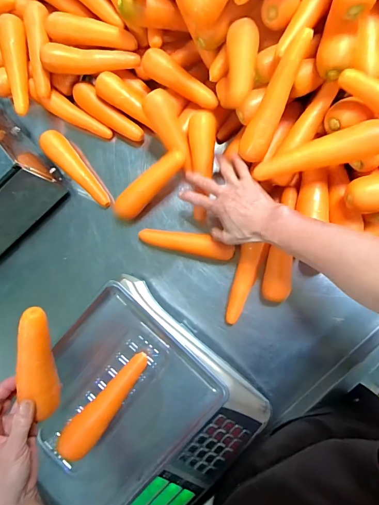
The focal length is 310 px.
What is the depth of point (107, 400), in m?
0.412
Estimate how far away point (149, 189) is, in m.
0.519
